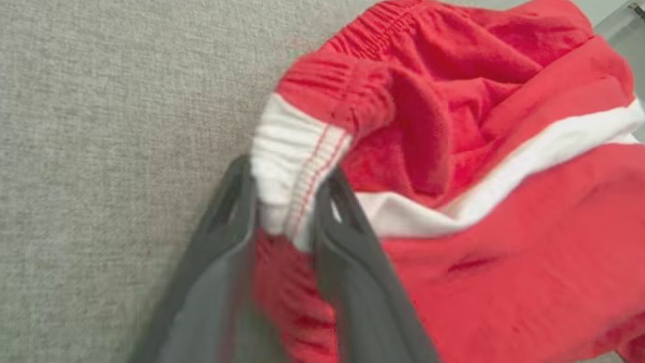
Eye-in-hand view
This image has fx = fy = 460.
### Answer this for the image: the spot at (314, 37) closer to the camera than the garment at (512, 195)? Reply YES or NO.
NO

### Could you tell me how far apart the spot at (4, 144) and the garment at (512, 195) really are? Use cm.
Just about 14.5 centimeters.

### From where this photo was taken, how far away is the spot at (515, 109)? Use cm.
Somewhere near 16.6 centimeters.

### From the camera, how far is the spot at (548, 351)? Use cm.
I'd estimate 14.7 centimeters.

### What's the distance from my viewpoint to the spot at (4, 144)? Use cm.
Around 9.9 centimeters.

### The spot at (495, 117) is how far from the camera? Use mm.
Approximately 163 millimeters.

